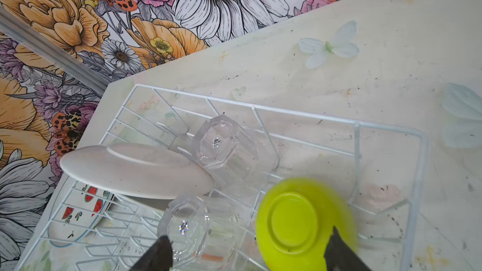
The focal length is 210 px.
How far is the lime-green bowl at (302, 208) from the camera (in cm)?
20.4
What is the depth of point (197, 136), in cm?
27.6
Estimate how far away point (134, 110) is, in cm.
60.9
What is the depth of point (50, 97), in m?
0.68
